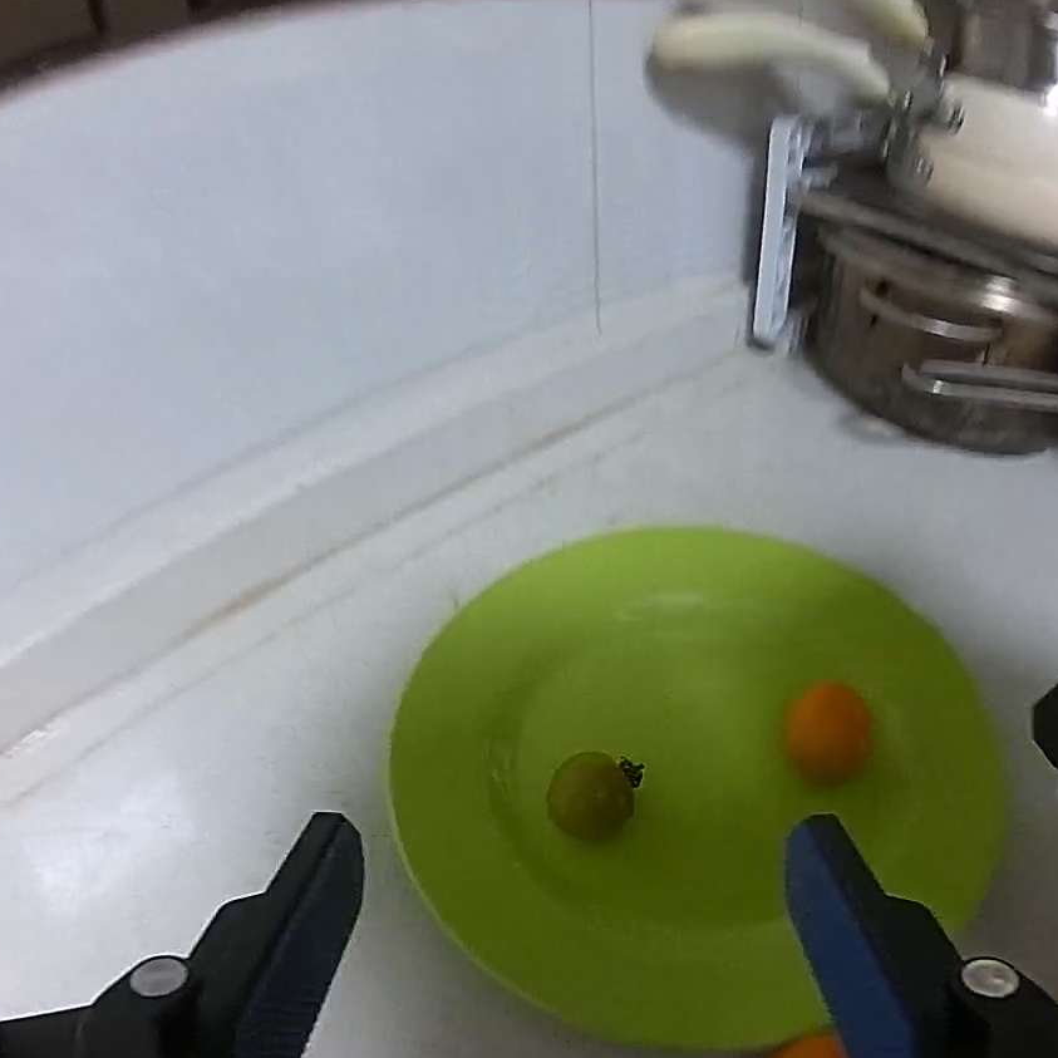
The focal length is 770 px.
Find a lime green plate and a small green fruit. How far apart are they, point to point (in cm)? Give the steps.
Lime green plate: at (698, 916), depth ≈ 23.0 cm
Small green fruit: at (591, 797), depth ≈ 23.9 cm
Offset across the image ≈ 5.1 cm
Depth offset = 23.9 - 23.0 = 0.9 cm
Distance = sqrt(offset across the image^2 + depth offset^2) = sqrt(5.1^2 + 0.9^2) = 5.2 cm
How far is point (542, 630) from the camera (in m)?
0.307
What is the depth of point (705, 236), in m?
0.434
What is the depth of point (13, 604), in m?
0.265
